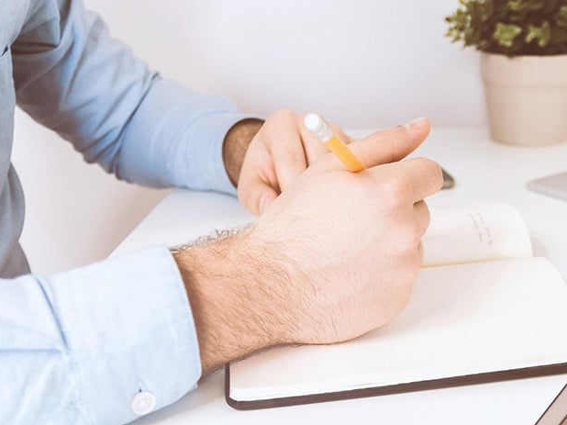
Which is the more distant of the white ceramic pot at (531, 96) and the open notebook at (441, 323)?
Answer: white ceramic pot
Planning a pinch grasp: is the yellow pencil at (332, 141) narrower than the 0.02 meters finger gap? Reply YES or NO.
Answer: YES
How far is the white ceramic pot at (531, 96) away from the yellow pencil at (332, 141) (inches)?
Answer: 15.8
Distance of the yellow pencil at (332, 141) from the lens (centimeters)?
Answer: 52.9
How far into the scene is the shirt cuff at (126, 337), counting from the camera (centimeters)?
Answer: 48.2
